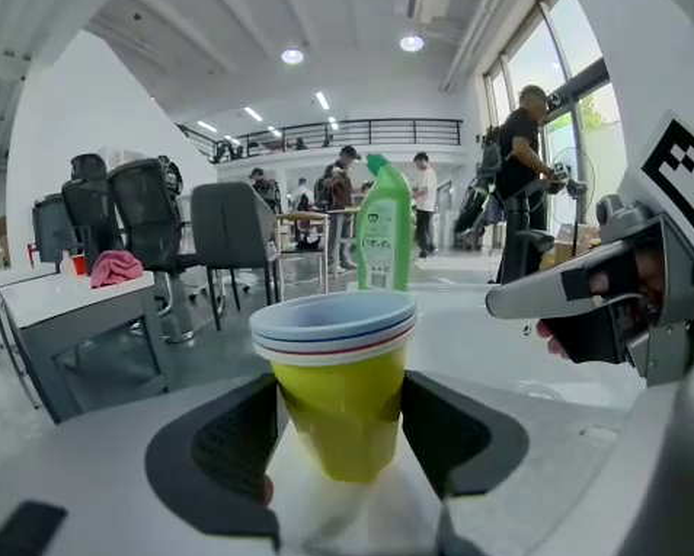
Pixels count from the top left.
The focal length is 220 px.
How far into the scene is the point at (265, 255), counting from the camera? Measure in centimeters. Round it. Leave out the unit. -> 104
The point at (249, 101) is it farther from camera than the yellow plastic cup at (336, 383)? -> Yes.
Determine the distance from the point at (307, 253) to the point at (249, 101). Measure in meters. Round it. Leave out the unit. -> 6.46
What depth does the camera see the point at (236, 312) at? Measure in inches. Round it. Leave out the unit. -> 58
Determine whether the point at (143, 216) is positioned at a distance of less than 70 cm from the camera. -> No.
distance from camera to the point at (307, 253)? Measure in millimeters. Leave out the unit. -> 1513
